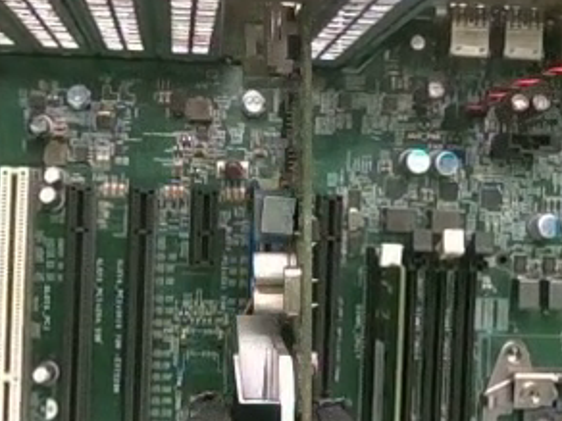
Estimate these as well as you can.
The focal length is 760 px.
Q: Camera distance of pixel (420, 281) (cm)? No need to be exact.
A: ~26 cm
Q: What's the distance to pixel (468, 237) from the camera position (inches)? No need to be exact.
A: ~10 in
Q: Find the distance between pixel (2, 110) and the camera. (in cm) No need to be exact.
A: ~24 cm
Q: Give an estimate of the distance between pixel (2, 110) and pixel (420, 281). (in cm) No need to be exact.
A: ~15 cm
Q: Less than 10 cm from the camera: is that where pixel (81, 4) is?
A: no
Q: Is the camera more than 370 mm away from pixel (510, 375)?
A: no
